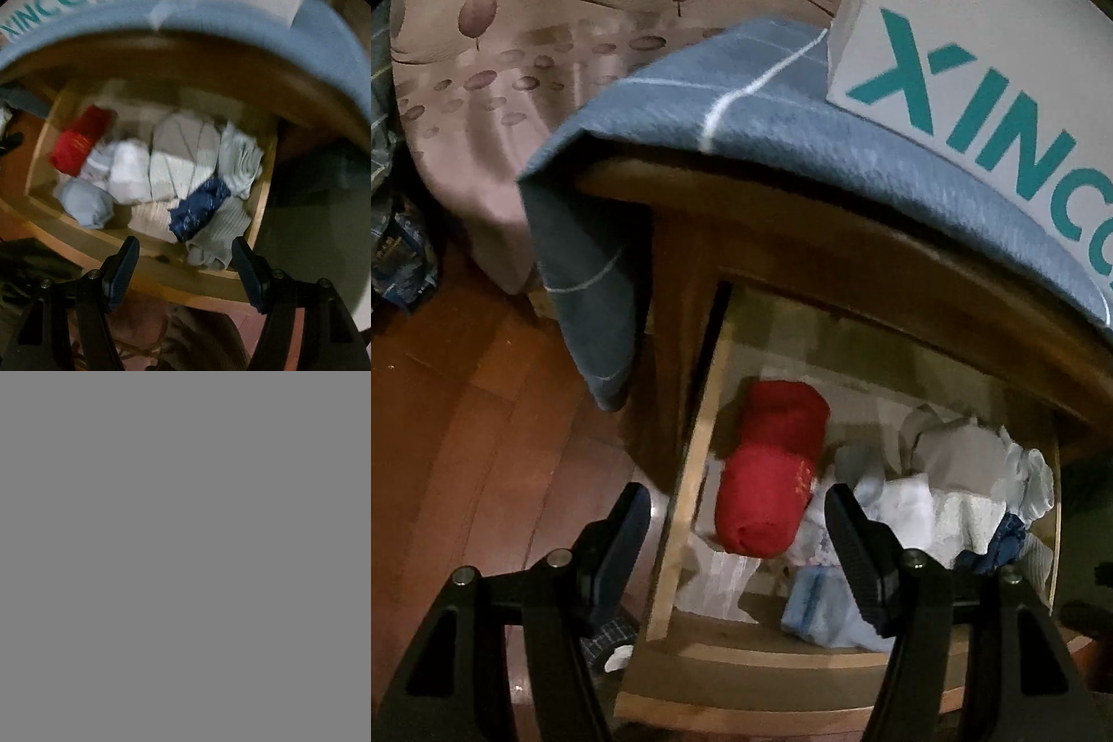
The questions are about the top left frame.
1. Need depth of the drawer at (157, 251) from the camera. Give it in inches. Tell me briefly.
8.1 inches from the camera.
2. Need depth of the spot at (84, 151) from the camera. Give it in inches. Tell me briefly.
10.1 inches from the camera.
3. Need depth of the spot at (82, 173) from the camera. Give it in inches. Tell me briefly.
9.6 inches from the camera.
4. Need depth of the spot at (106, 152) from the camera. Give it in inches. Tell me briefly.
10.2 inches from the camera.
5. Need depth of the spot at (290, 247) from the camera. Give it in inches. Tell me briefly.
9.0 inches from the camera.
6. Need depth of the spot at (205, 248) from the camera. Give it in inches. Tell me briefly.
7.1 inches from the camera.
